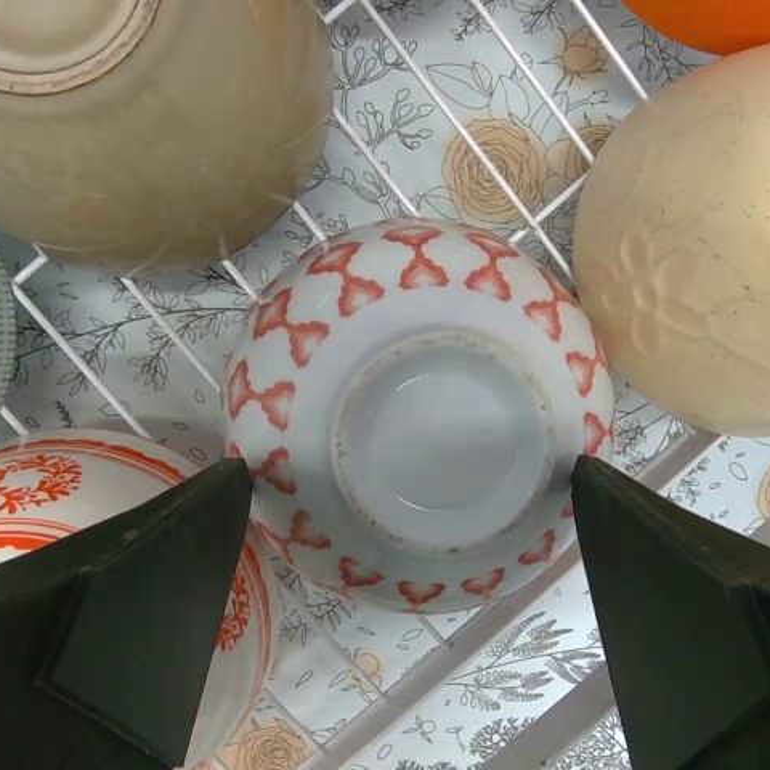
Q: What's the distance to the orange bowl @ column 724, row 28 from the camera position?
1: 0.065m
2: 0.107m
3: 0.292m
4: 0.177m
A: 4
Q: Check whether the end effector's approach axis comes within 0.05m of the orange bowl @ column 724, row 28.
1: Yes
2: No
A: 2
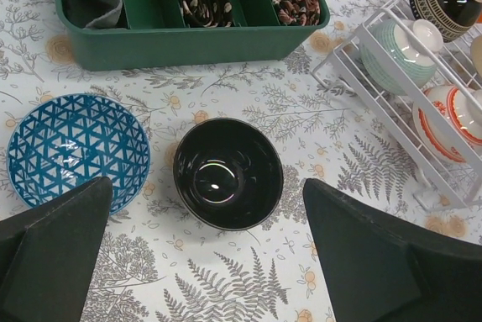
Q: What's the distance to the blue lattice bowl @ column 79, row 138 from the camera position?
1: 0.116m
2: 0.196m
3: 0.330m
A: 3
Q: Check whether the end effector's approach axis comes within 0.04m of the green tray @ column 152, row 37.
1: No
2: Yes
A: 1
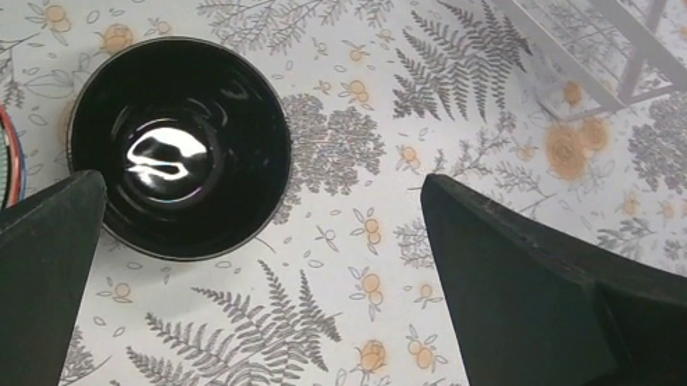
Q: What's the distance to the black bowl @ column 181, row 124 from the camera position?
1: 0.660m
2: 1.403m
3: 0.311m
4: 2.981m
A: 3
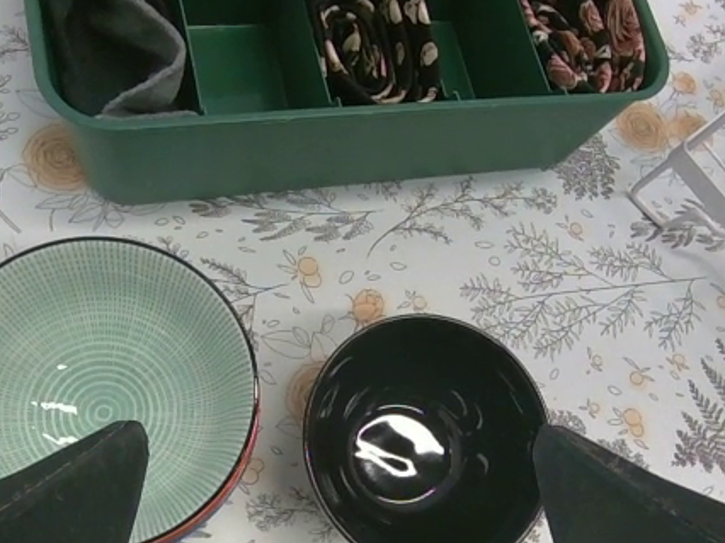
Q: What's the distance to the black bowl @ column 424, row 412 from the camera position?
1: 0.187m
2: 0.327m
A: 2
